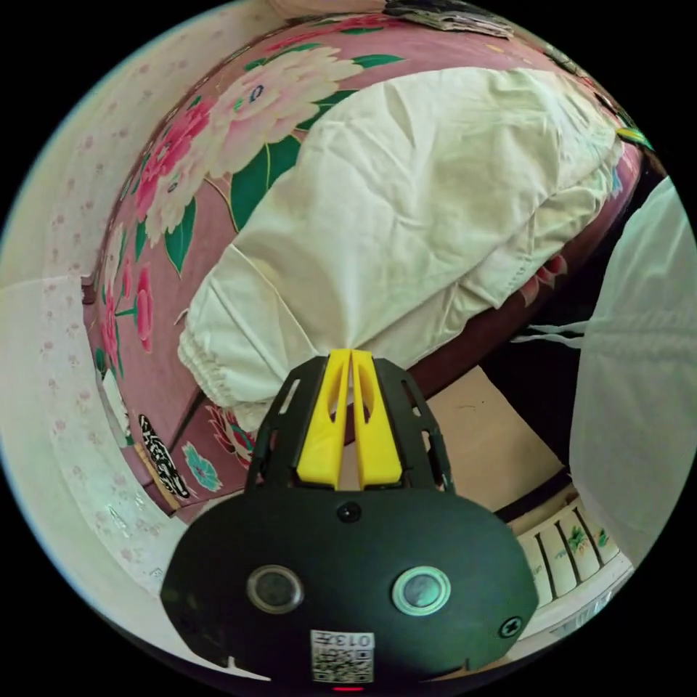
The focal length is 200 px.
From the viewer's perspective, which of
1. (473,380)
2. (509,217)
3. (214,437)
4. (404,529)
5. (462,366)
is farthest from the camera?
(473,380)

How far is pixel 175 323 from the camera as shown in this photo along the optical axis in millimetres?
322

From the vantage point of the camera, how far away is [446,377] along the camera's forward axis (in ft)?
0.711

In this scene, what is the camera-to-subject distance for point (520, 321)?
0.597 ft

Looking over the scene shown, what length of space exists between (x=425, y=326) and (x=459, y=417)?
0.939 meters

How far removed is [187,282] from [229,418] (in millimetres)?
265

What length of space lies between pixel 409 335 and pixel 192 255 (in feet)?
1.301

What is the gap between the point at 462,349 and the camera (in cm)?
20.2

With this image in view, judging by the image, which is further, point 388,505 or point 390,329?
point 390,329

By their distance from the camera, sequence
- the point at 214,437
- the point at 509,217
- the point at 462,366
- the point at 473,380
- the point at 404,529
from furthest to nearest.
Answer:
the point at 473,380
the point at 214,437
the point at 462,366
the point at 509,217
the point at 404,529

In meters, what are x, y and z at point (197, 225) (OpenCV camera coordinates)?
(-0.292, -0.244, 0.274)

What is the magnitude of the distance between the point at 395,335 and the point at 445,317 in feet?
0.165

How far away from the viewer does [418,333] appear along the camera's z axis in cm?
18.8

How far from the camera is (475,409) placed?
89.2cm

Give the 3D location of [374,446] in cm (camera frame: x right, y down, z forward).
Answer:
(0.8, 3.3, 7.0)

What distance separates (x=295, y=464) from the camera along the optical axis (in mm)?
63

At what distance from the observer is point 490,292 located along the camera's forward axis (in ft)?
0.514

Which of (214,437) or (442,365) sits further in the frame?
(214,437)

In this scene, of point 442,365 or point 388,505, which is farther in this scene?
point 442,365

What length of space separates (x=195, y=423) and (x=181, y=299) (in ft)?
0.874

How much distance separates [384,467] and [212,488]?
0.653 meters

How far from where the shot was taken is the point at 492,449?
89.0 cm

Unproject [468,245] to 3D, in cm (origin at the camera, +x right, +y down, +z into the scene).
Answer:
(10.5, -9.8, 15.1)
